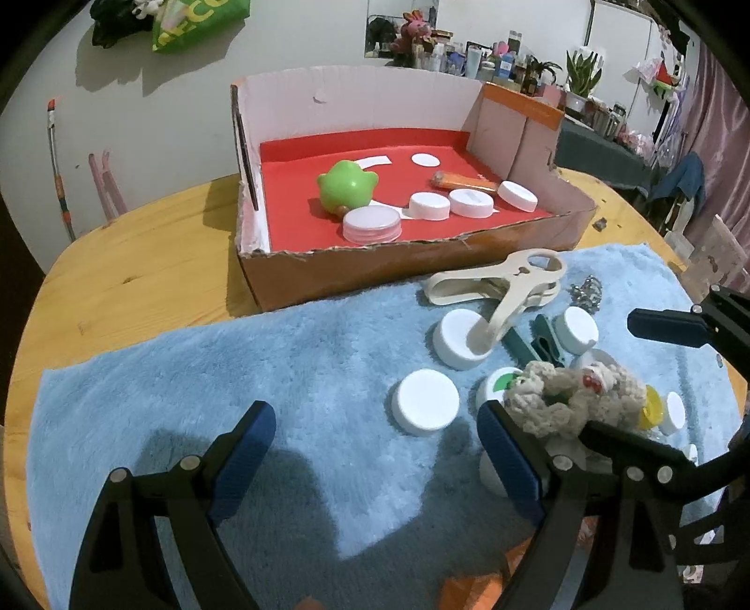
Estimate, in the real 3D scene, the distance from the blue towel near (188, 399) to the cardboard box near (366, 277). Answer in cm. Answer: 11.3
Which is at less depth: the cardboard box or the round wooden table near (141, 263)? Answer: cardboard box
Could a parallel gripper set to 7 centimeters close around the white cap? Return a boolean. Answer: True
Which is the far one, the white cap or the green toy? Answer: green toy
